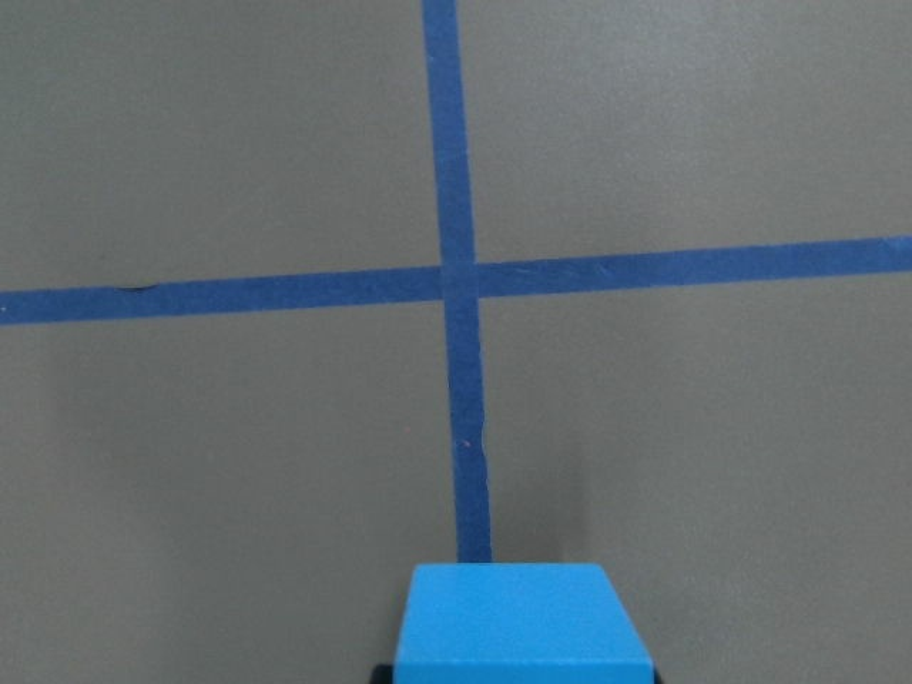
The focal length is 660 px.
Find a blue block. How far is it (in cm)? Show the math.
Position in the image: (486, 623)
Opposite edges: (403, 624), (631, 624)
Size in the image = 631 - 403 = 228 px
Physical size ≈ 4.6 cm
Distance from the camera = focal length * physical size / size in the image = 660 * 4.6 / 228 = 13.3 cm
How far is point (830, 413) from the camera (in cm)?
18.6
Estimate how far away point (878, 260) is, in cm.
18.6
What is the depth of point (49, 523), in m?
0.197
